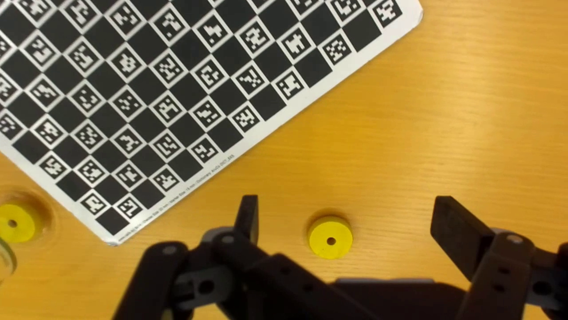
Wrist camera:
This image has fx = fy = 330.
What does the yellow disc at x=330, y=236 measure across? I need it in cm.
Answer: 3.6 cm.
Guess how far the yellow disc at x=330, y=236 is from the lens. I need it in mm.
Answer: 263 mm.
